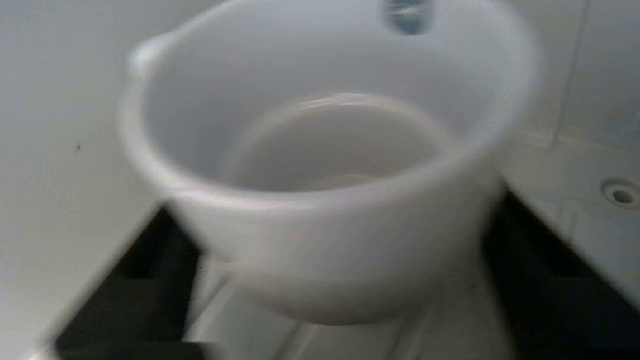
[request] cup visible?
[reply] Yes
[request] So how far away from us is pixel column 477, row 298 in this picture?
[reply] Roughly 0.114 meters
